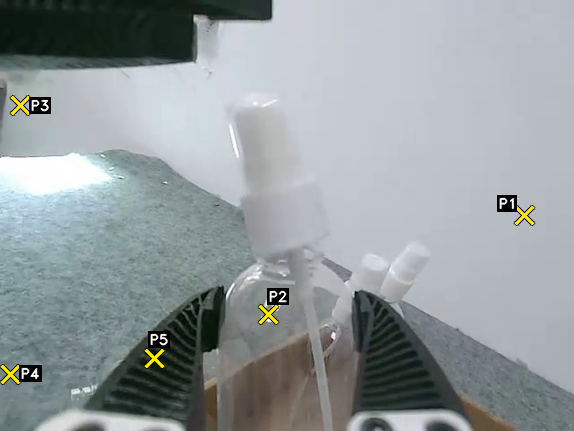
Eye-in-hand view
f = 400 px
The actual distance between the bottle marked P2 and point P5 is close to 30mm.
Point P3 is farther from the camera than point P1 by 609mm.
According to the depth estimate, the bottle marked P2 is 107mm from the camera.
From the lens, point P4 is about 267mm away.
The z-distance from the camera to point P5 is 90mm.
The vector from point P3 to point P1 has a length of 1154mm.
